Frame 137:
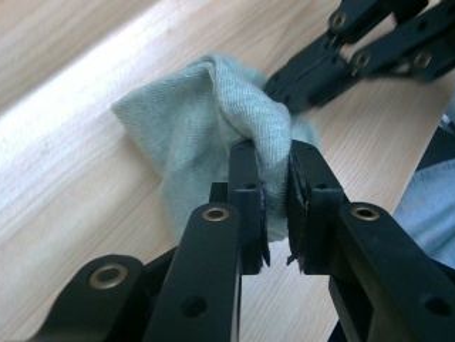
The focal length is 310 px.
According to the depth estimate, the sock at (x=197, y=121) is 11 cm from the camera.
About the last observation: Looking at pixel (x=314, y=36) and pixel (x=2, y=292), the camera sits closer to pixel (x=2, y=292).
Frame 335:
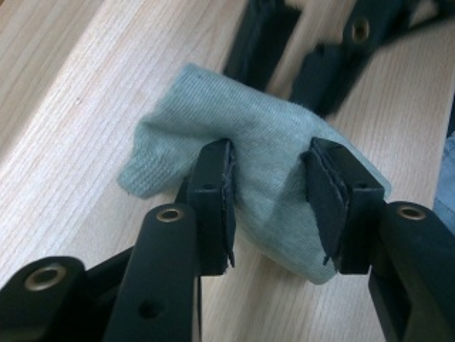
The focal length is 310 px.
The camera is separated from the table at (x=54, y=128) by 14 cm.
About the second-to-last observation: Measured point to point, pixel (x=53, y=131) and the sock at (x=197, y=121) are 7 cm apart.
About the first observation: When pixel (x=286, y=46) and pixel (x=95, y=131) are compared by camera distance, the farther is pixel (x=286, y=46).
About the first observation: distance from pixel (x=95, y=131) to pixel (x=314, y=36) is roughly 14 cm
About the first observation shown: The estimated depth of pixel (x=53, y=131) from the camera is 13 cm.
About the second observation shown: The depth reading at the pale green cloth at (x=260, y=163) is 10 cm.
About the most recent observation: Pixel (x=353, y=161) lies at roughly 8 cm from the camera.
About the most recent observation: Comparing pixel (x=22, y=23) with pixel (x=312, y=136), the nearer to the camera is pixel (x=312, y=136).
